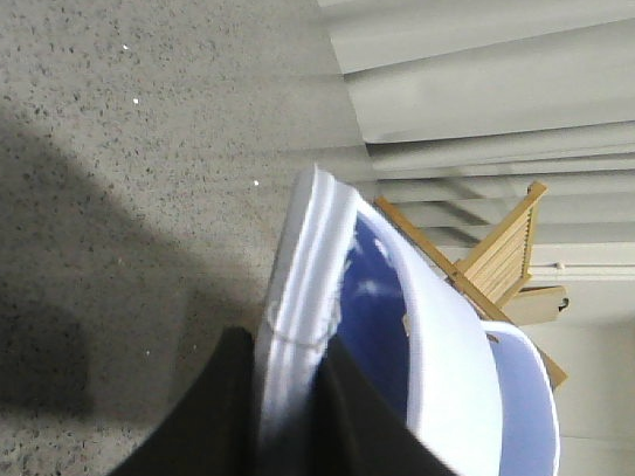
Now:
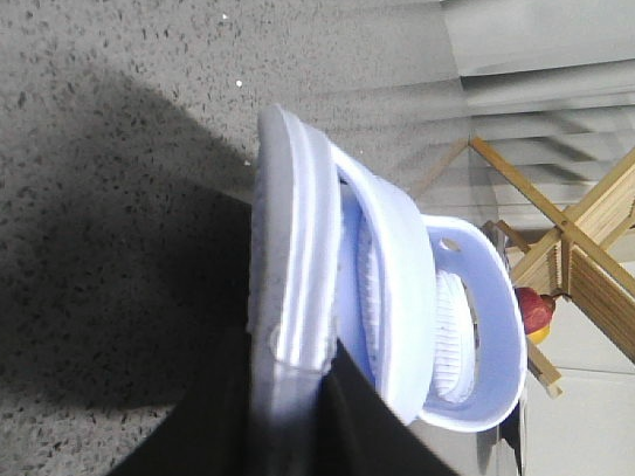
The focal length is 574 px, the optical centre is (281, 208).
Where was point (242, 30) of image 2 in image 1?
[141, 60]
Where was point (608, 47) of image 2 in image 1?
[488, 121]
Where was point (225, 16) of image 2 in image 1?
[125, 47]
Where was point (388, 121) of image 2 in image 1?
[285, 163]
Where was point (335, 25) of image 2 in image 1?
[232, 72]
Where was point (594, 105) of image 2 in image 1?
[483, 174]
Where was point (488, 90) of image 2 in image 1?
[392, 156]
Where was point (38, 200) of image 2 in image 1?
out of view
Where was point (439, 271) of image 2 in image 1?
hidden
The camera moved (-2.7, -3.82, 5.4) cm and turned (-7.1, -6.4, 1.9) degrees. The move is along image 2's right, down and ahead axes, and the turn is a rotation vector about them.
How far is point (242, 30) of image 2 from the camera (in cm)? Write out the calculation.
Match in image 1: (141, 60)
Lens distortion: small
With the camera's turn undone = (141, 60) rotated by (7.1, 6.4, -1.9) degrees = (197, -11)
Shift in x = 197 - 242 = -45 px
Pixels from centre = 197 - 281 = -84 px
Depth = (focal length * move right - pixels from centre * move ahead) / shift = (574 * (-2.7) - (-84) * 5.4) / (-45) = (-1549.8 - (-453.6)) / (-45) = -1096.2 / (-45) = 24.4 cm
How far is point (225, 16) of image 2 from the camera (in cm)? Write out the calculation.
Match in image 1: (125, 47)
Lens distortion: small
With the camera's turn undone = (125, 47) rotated by (7.1, 6.4, -1.9) degrees = (181, -23)
Shift in x = 181 - 225 = -44 px
Pixels from centre = 181 - 281 = -100 px
Depth = (focal length * move right - pixels from centre * move ahead) / shift = (574 * (-2.7) - (-100) * 5.4) / (-44) = (-1549.8 - (-540)) / (-44) = -1009.8 / (-44) = 22.9 cm
